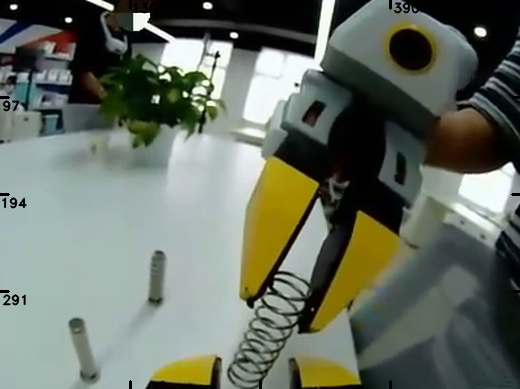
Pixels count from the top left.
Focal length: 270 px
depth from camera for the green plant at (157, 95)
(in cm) 69.1 cm
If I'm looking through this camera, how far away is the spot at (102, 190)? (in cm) 49.9 cm
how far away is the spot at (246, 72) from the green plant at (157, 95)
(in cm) 458.8 cm
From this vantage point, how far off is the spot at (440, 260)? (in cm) 24.1 cm
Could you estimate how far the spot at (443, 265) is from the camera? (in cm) 23.6 cm
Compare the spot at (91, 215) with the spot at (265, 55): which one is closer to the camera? the spot at (91, 215)
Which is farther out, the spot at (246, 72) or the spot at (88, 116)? the spot at (246, 72)
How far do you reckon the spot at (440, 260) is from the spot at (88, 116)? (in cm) 144.5 cm
